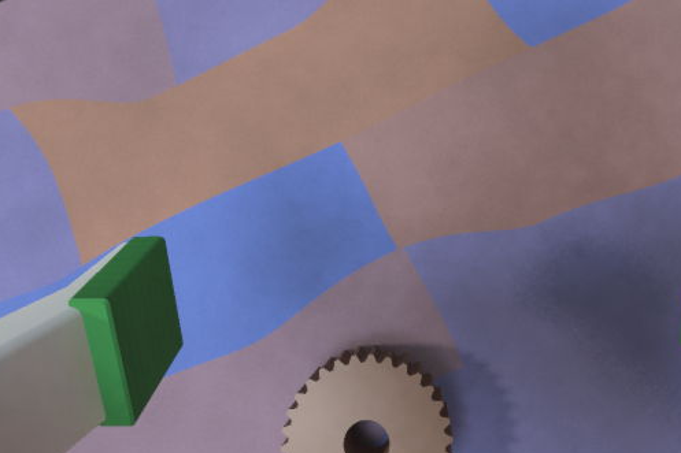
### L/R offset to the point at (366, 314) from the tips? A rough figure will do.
Approximately 2 cm left.

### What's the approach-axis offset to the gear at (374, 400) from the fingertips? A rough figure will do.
Around 4 cm forward.

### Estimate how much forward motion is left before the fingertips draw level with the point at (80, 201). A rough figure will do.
9 cm more.

